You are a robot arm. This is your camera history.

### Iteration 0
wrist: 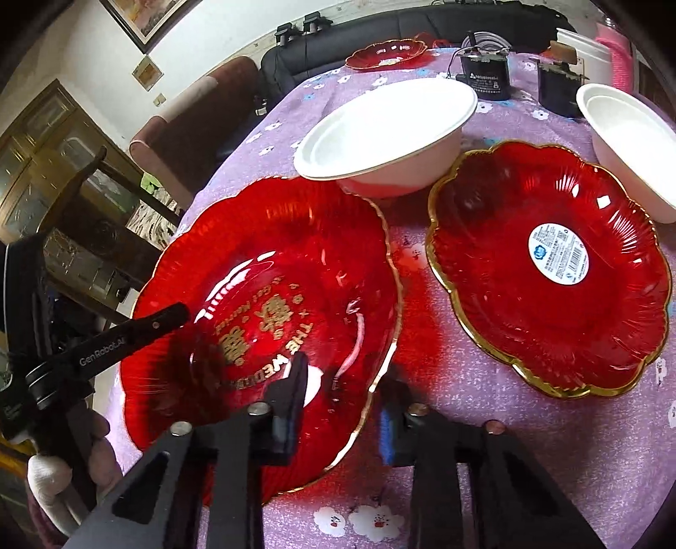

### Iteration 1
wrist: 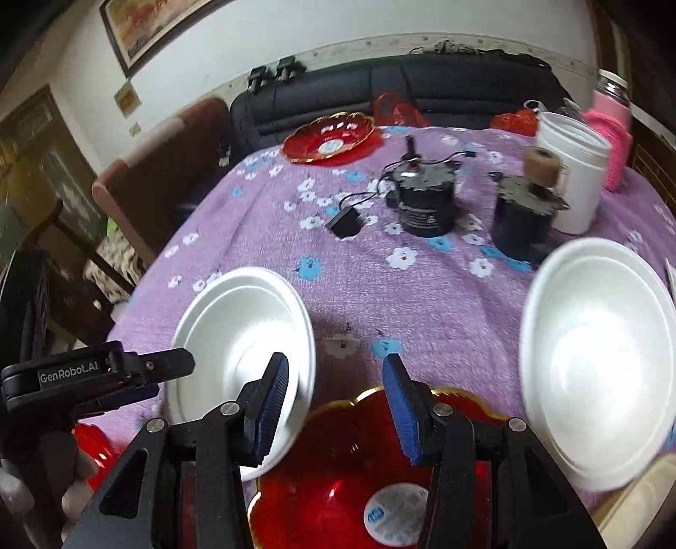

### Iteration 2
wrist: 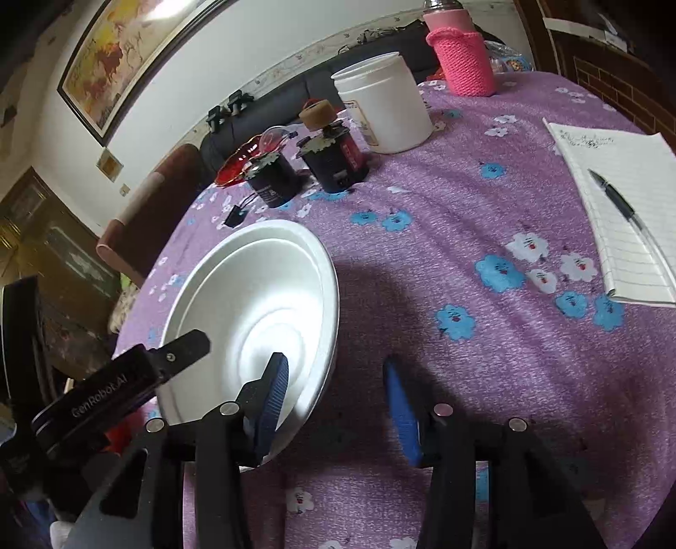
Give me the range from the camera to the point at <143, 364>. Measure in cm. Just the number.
9.5
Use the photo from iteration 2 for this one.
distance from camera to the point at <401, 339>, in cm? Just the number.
14.1
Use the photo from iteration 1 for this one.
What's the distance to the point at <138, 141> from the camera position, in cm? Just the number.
84.2
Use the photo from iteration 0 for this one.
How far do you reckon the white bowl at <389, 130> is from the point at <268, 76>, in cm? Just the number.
147.8
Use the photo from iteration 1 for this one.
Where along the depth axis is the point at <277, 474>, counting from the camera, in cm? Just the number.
11.6
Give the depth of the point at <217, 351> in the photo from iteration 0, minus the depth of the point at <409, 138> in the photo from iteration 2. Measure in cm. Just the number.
-6.6
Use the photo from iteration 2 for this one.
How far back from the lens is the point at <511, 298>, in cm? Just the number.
10.8
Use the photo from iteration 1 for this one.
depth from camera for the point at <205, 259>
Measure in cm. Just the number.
29.4
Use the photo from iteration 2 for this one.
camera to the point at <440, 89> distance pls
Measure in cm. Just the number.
30.8
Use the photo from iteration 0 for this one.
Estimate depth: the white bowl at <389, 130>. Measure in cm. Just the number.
16.9
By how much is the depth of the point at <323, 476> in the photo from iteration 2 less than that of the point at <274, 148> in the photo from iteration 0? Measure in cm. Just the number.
17.5
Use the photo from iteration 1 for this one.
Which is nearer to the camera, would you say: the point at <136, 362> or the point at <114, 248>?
point at <136, 362>
